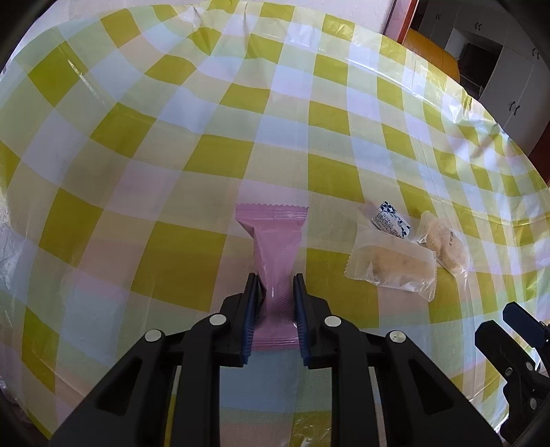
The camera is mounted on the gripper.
**Question:** When you look at this photo, can you tell me which of the two, the surface at (450, 171) or the surface at (187, 282), is positioned farther away from the camera that took it? Format: JSON
**Answer:** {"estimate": "surface at (450, 171)"}

**Question:** Is the surface at (223, 377) located more distant from the camera compared to the surface at (219, 62)? Format: JSON
**Answer:** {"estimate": false}

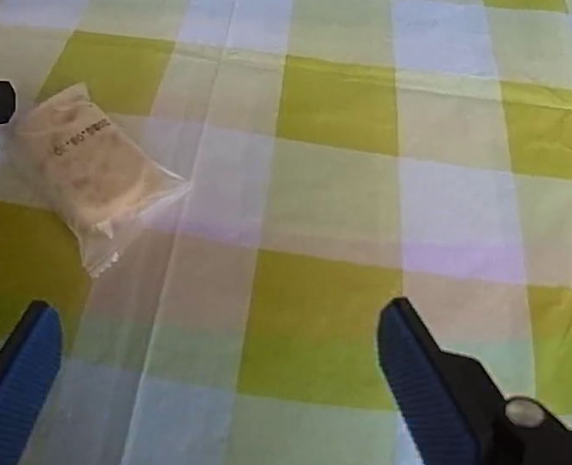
**Question:** When you look at this photo, can you tell me which of the two, the surface at (56, 21) or the surface at (91, 359), is positioned farther away from the camera that took it? Format: JSON
**Answer:** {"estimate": "surface at (56, 21)"}

**Question:** Is the surface at (148, 204) located more distant from the camera compared to the surface at (279, 167)? Format: JSON
**Answer:** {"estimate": false}

